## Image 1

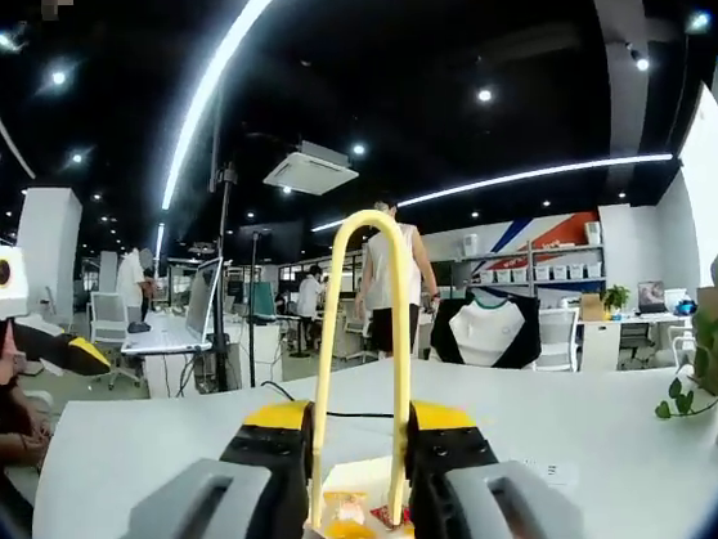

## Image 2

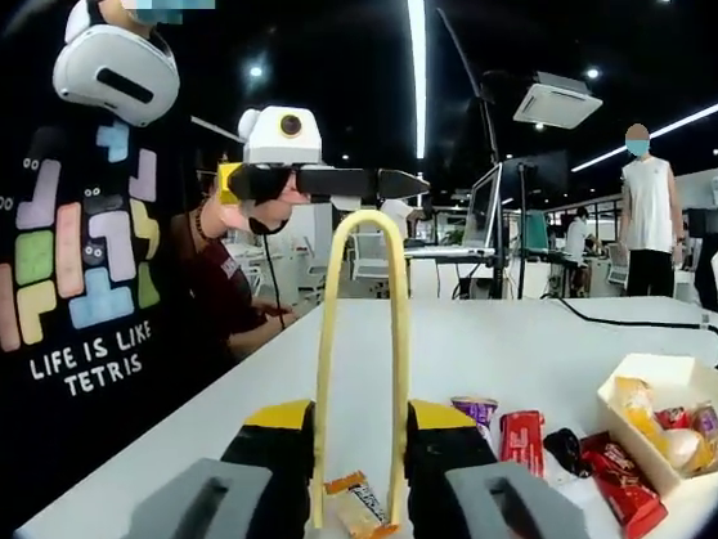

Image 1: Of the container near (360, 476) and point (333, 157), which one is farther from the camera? Point (333, 157).
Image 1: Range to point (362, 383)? Roughly 2.4 ft.
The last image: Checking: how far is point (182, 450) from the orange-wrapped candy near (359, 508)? Roughly 0.4 ft.
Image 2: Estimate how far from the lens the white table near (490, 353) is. Roughly 1.0 ft.
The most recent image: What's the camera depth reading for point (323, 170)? Roughly 0.8 ft.
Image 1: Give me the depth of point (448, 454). Roughly 0.2 ft.
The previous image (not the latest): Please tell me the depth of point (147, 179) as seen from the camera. Roughly 10.4 ft.
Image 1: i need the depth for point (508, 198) Roughly 14.3 ft.
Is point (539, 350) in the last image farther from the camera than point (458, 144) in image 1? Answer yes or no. No.
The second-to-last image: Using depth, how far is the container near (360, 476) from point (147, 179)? Roughly 15.7 ft.
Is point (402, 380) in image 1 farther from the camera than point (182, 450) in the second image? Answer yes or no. No.
